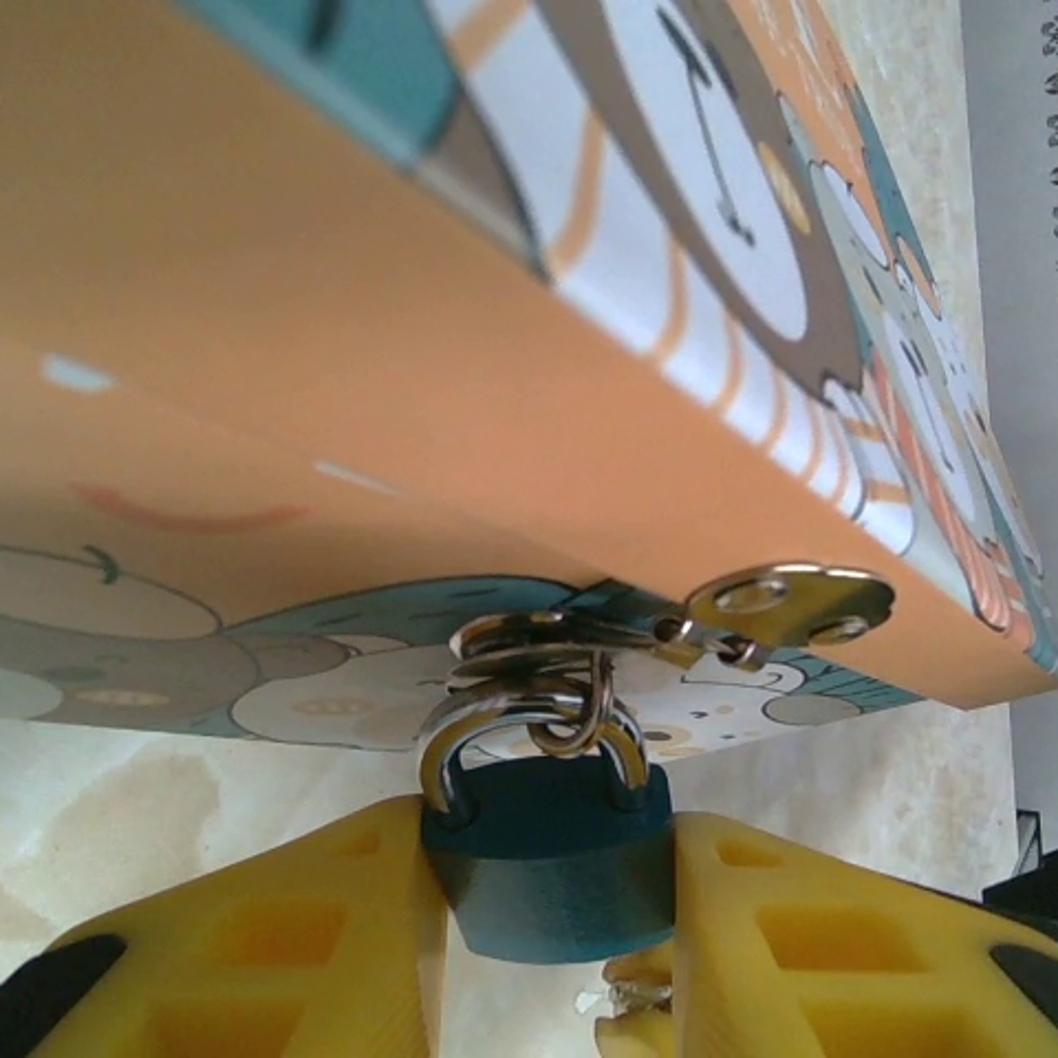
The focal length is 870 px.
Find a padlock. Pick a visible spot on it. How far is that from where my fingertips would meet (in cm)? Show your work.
Where the fingertips would meet: pixel (554, 852), depth ≈ 9.4 cm
Padlock: pixel (549, 849), depth ≈ 7.9 cm
Forward = object depth − fingertip depth = 7.9 − 9.4 = -1.5 cm
Right of the fingertips ≈ -0.1 cm
Down from the fingertips ≈ -0.6 cm
Total distance = √(forward² + right² + down²) = √((-1.5)² + (-0.1)² + (-0.6)²) = 1.6 cm
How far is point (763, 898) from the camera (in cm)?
7.1
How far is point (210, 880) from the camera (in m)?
0.073
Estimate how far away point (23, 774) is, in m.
0.113
